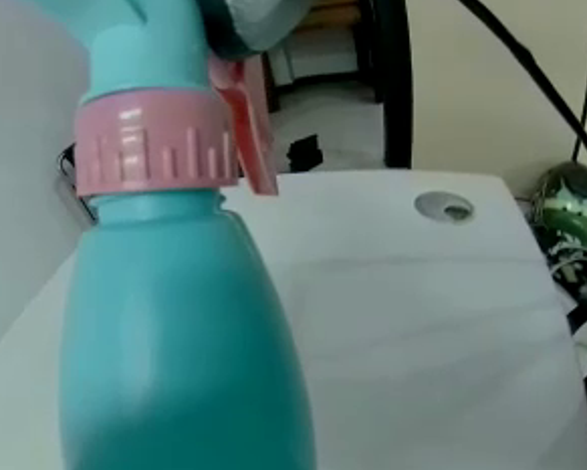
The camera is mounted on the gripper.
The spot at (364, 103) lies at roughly one hundred thirty inches from the camera.
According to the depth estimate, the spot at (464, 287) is ten inches from the camera.
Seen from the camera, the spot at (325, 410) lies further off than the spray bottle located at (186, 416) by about five inches.
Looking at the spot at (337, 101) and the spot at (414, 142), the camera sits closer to the spot at (414, 142).
